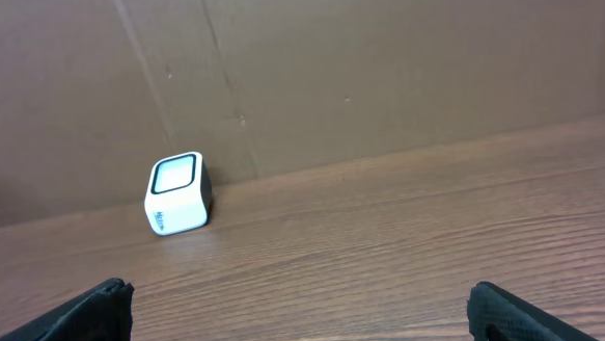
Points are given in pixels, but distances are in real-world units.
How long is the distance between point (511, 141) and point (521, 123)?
0.059 meters

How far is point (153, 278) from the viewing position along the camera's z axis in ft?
1.452

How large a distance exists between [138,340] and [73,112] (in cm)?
48.8

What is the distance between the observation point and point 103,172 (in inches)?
27.38

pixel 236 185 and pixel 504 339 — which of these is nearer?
pixel 504 339

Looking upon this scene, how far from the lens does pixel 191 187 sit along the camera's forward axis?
528mm

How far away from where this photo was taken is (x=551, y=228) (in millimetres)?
353

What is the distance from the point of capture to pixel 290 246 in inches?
17.10

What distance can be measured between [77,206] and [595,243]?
88.4cm

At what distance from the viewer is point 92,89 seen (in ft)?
2.034

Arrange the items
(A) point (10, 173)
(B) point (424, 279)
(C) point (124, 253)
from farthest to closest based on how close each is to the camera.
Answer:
(A) point (10, 173) > (C) point (124, 253) > (B) point (424, 279)

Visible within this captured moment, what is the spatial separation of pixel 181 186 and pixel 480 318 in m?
0.505

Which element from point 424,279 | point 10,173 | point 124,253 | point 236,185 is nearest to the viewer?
point 424,279

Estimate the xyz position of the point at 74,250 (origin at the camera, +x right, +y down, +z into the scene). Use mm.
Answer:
(-385, 134, 567)

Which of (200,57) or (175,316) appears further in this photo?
(200,57)

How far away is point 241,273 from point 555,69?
23.07 inches

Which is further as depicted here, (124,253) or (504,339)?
(124,253)

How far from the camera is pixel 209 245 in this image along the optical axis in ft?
1.582

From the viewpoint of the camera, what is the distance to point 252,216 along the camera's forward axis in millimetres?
529

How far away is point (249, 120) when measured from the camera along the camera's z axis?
2.039 ft

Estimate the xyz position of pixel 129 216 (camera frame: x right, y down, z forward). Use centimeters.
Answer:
(-32.8, 8.8, 63.9)

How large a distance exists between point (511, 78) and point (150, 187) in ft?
2.035

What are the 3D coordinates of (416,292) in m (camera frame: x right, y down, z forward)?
(0.110, 0.118, 0.320)
